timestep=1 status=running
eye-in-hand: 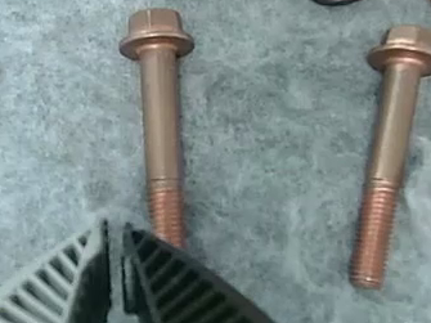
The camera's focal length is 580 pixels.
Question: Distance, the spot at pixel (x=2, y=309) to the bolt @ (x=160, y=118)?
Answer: 2.8 inches.

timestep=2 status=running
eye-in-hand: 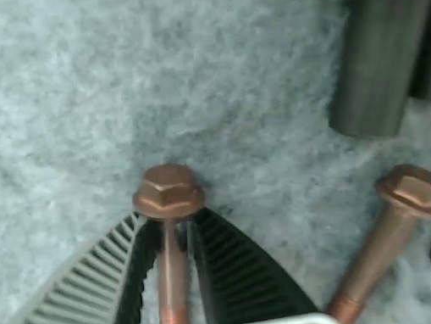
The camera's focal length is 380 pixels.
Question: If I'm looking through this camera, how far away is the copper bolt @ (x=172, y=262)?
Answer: 4.5 inches.

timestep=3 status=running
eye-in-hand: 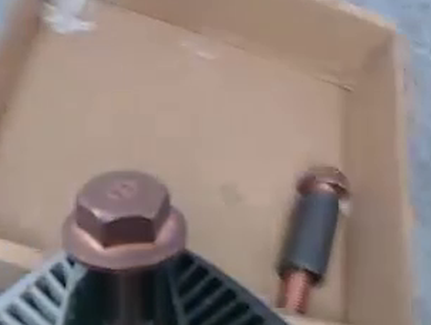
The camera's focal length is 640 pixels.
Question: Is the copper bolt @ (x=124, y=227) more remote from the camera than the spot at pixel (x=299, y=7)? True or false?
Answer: False.

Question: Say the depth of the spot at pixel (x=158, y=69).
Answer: 11.1 inches.

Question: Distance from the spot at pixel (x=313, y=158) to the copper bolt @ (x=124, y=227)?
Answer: 7.4 inches.

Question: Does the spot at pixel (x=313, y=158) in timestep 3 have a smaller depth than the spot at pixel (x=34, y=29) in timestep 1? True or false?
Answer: False.

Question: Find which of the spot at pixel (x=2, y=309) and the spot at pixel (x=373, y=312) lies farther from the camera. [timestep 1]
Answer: The spot at pixel (x=373, y=312).

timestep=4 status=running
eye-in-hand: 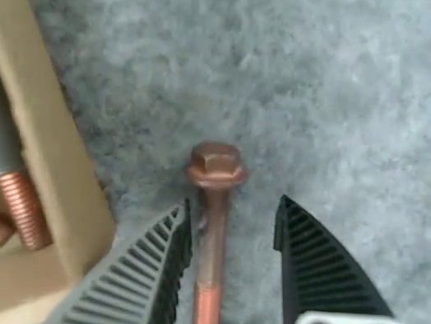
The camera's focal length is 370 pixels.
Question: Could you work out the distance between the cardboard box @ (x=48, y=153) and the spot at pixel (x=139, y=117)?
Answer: 1.4 inches.

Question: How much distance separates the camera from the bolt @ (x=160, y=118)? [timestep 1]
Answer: 6.0 inches.

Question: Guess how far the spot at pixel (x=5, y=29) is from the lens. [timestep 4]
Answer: 3.0 inches.

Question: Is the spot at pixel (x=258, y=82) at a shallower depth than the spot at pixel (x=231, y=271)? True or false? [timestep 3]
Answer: False.

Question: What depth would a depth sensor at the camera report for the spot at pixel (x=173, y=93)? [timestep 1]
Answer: 6.1 inches.

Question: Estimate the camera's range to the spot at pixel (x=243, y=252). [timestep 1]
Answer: 6.2 inches.

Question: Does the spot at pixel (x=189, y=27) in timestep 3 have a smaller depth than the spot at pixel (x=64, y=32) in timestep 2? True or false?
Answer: False.

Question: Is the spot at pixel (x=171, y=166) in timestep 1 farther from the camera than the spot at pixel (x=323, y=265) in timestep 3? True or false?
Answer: False.

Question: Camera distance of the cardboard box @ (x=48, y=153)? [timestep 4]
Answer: 3.2 inches.

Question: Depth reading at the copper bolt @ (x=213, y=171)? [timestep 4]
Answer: 4.2 inches.

